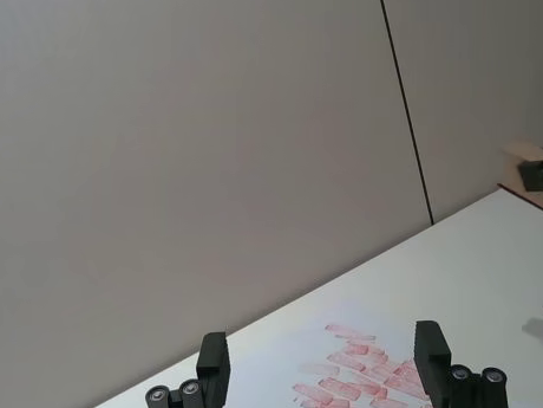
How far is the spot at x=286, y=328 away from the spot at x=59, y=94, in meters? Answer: Approximately 0.301 m.
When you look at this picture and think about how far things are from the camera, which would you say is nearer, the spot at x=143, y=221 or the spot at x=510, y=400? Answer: The spot at x=510, y=400.
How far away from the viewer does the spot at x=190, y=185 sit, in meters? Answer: Approximately 0.461 m.
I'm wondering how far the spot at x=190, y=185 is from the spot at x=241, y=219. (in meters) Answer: Approximately 0.065 m.
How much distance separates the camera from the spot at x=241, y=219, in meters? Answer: Approximately 0.488 m.
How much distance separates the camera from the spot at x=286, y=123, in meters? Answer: Approximately 0.491 m.
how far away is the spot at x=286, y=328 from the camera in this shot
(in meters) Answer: Approximately 0.471 m.
